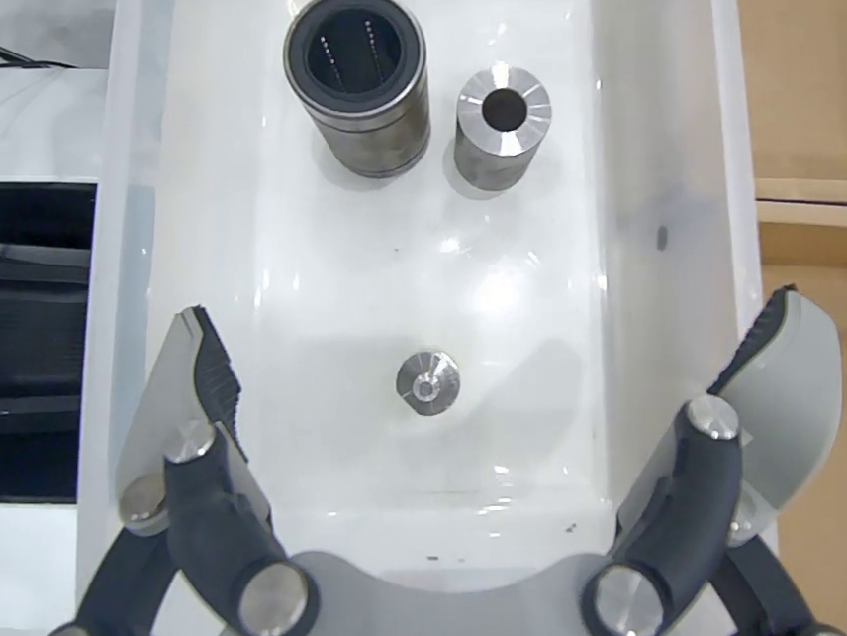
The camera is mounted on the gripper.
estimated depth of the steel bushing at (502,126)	19.5 centimetres
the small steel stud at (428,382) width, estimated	2.4 centimetres
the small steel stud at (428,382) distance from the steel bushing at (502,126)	10.7 centimetres
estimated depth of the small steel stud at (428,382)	17.9 centimetres
